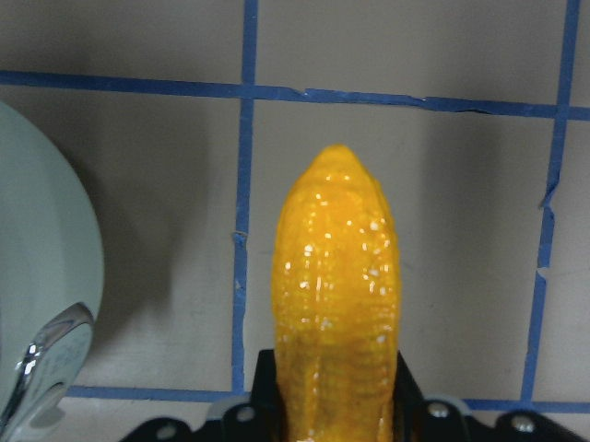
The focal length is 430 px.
I'd like the distance from the camera to the surface at [96, 299]. No need to be exact.
approx. 28 cm
I'd like the distance from the camera to the surface at [15, 89]. No need to be exact.
approx. 30 cm
I'd like the distance from the camera to the surface at [274, 42]. No need to be exact.
approx. 30 cm
I'd like the distance from the camera to the surface at [489, 68]. No need to be exact.
approx. 31 cm
I'd like the distance from the camera to the surface at [32, 309]. No need to be exact.
approx. 22 cm
I'd like the distance from the camera to the surface at [546, 75]. No need to be exact.
approx. 31 cm
For the log: distance between the surface at [546, 75] and the surface at [96, 299]? No need to be exact.
approx. 36 cm
Checking: how far is the surface at [359, 219] from my camera right now? No need to be exact.
approx. 13 cm
